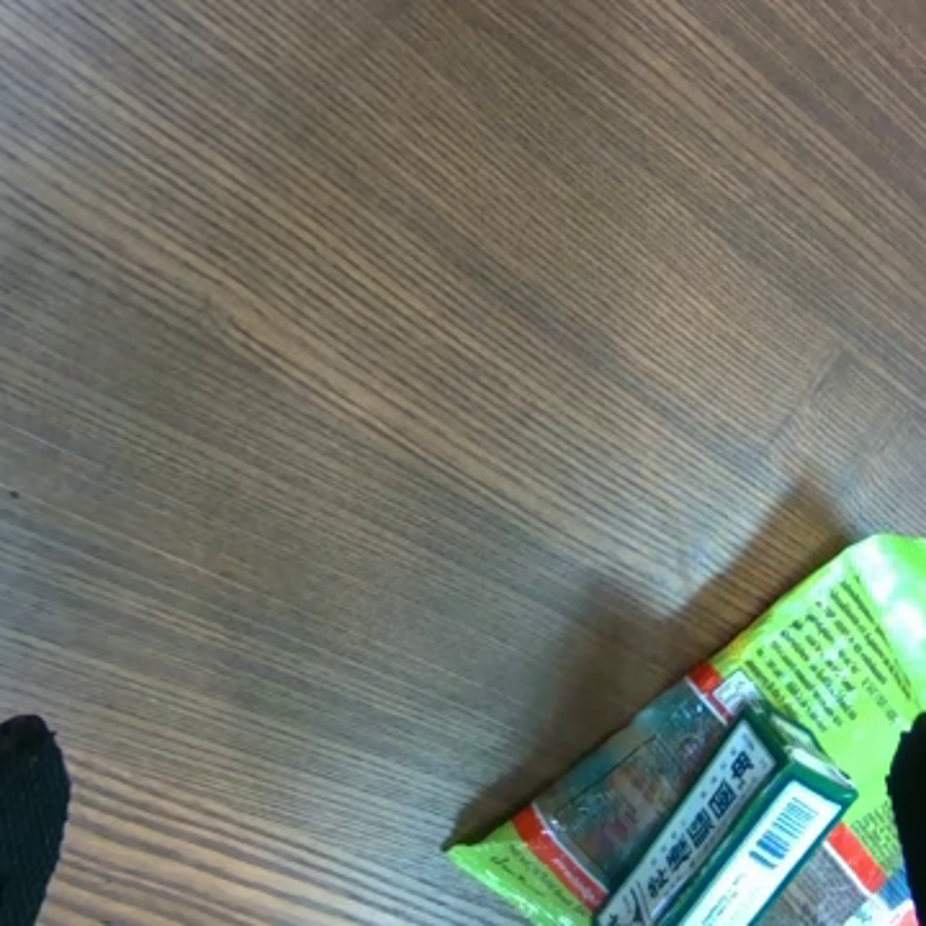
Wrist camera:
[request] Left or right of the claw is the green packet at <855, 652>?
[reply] Going by the photo, right.
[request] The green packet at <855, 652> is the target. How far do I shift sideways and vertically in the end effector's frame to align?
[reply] Move 12.1 cm right and 10.1 cm down.
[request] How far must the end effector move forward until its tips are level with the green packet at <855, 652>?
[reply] Close to 14.5 cm.
